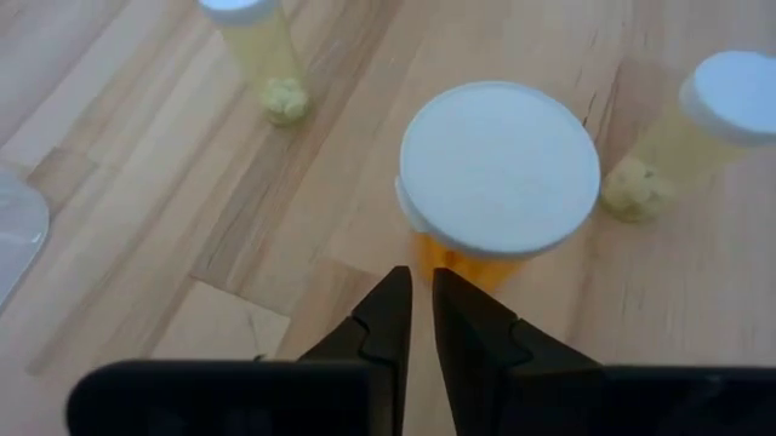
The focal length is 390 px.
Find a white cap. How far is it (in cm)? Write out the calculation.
Position in the image: (500, 177)
Edges: (400, 170), (599, 170)
Apparent size = 599 − 400 = 199 px
Real size ≈ 4.5 cm
Depth = focal length × real size / apparent size = 390 × 4.5 / 199 = 8.8 cm
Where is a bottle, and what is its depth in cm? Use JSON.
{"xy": [251, 22], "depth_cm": 12.5}
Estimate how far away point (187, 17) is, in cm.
20.5
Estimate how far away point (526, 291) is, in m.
0.144
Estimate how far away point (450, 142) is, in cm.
9.1
